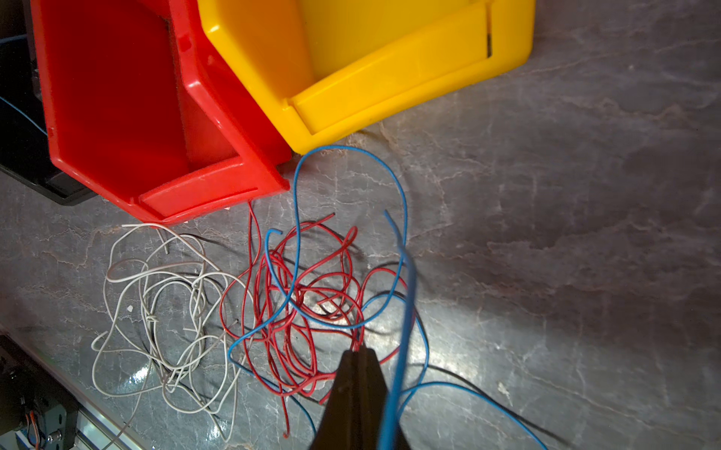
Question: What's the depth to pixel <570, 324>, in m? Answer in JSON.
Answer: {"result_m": 0.127}

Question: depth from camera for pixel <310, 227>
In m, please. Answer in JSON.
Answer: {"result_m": 0.173}

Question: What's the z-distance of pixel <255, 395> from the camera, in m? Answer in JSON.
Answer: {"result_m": 0.198}

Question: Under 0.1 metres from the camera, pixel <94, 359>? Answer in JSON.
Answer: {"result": false}

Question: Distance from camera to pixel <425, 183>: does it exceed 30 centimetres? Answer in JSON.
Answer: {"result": false}

